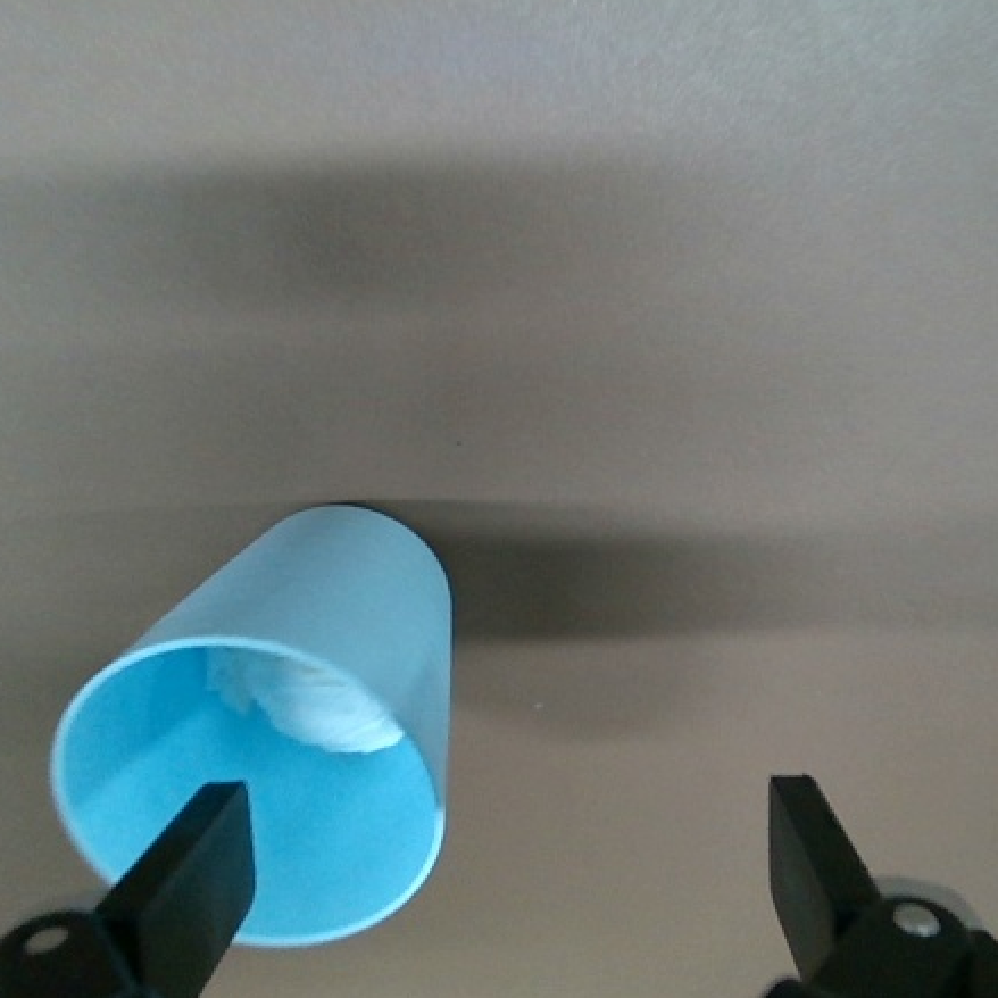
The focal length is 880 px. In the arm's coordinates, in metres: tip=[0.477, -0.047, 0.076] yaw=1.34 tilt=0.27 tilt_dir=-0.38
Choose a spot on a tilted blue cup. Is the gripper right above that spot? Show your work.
Tilted blue cup: pixel (283, 717)
Spot straight below the gripper: (541, 570)
Offset right in the image ≈ -0.068 m
Offset up in the image ≈ -0.030 m
Image right, in the arm's axes = (cos(yaw), sin(yaw)) = (cos(1.34), sin(1.34)) = (0.229, 0.973)
Image up, in the arm's axes = (-sin(yaw), cos(yaw)) = (-0.973, 0.229)
Move = offset right × image right + offset up × image up = -0.068 × (0.229, 0.973) + (-0.030) × (-0.973, 0.229) = (0.014, -0.073) m
New position = tip + move = (0.477, -0.047) + (0.014, -0.073) = (0.491, -0.120) m
Length of the move = √(0.014² + (-0.073)²) = 0.074 m
Lined up (within 0.02 m)? 0.074 ≥ 0.02, so no
